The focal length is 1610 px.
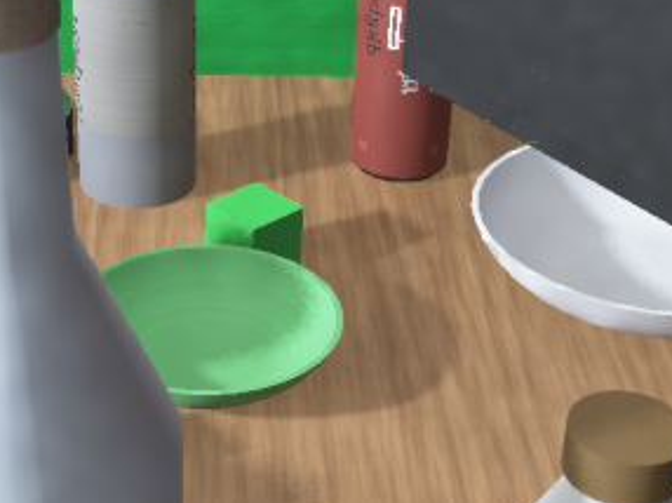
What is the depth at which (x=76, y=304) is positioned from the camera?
1.075ft

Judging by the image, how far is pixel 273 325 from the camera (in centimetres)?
72.4

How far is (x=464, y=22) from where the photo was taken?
0.633 metres

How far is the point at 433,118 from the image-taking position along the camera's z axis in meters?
0.840

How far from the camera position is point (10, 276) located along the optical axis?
0.318 m
